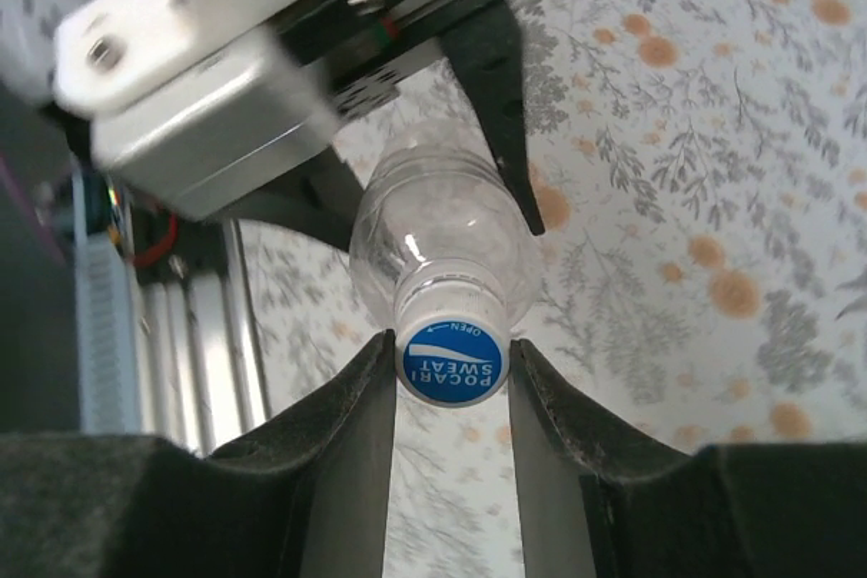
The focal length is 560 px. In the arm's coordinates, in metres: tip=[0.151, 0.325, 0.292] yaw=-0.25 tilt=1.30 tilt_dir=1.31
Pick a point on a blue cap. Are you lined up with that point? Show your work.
Blue cap: pixel (454, 368)
Going straight down, the gripper lands at: (454, 347)
Error right in the picture ≈ 0.000 m
Error up in the picture ≈ -0.007 m
Picture right, in the arm's axes = (cos(yaw), sin(yaw)) = (cos(-0.25), sin(-0.25)) = (0.969, -0.247)
Picture up, in the arm's axes = (-sin(yaw), cos(yaw)) = (0.247, 0.969)
Move = error right * picture right + error up * picture up = 0.000 * (0.969, -0.247) + (-0.007) * (0.247, 0.969) = (-0.002, -0.007) m
New position = tip + move = (0.151, 0.325) + (-0.002, -0.007) = (0.149, 0.318) m
Distance to move = sqrt((-0.002)^2 + (-0.007)^2) = 0.007 m
Lined up (within 0.02 m)? 0.007 < 0.02, so yes
